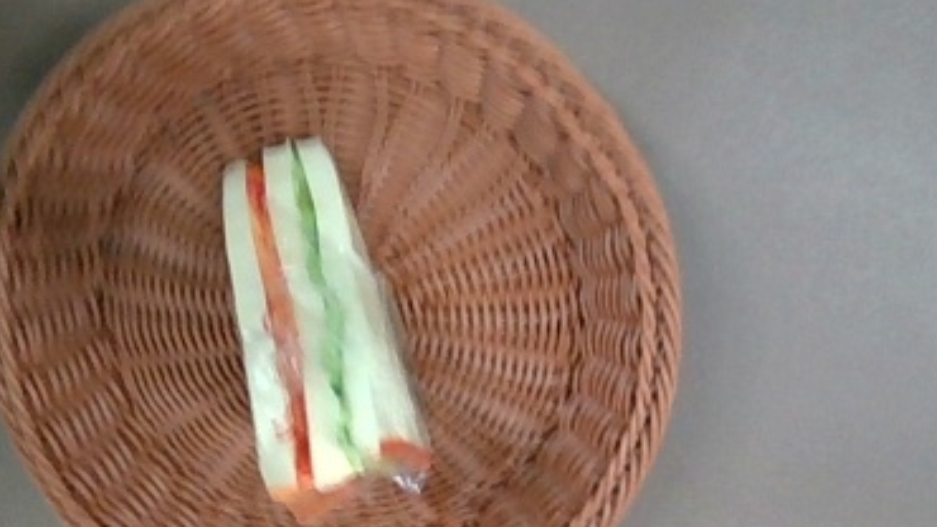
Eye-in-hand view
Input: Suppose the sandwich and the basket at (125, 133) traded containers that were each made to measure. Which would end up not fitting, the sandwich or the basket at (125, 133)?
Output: the basket
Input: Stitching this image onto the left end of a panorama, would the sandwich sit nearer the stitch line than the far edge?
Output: no
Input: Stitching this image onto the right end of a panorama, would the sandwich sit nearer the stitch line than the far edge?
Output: yes
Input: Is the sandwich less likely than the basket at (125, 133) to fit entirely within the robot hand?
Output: no
